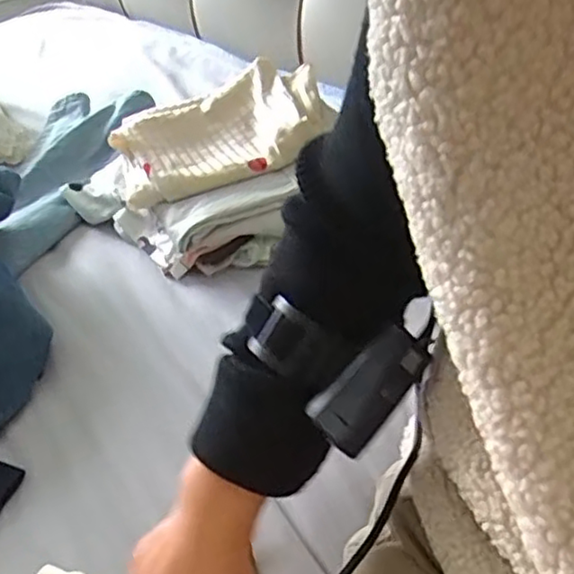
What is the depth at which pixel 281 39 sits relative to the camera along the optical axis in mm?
1326

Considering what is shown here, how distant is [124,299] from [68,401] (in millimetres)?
147

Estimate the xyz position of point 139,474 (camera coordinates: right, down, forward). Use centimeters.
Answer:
(-13.2, 16.7, 58.2)

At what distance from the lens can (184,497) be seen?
0.37 metres

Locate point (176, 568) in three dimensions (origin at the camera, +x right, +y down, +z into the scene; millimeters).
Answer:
(-62, 158, 369)

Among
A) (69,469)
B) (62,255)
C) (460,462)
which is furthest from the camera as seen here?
(62,255)

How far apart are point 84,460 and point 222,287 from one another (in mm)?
256

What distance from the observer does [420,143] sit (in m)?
0.20

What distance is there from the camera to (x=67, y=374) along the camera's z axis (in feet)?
2.09

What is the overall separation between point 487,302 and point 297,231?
188 mm

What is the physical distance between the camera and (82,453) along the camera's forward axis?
58.5cm

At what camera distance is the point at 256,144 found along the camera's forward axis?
0.80 m

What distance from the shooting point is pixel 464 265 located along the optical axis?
0.19 meters

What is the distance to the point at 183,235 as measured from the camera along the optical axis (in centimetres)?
75.4

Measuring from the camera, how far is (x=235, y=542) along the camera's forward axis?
367 mm

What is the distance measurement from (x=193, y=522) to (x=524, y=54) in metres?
0.29

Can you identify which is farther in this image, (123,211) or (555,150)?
(123,211)

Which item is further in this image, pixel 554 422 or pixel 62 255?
pixel 62 255

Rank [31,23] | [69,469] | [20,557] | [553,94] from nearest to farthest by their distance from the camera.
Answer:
[553,94], [20,557], [69,469], [31,23]

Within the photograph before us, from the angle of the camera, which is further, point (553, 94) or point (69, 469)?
point (69, 469)

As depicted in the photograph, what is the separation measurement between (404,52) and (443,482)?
0.25m

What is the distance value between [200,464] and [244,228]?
1.393 ft

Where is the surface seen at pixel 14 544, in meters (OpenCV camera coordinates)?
(-0.220, 0.209, 0.524)
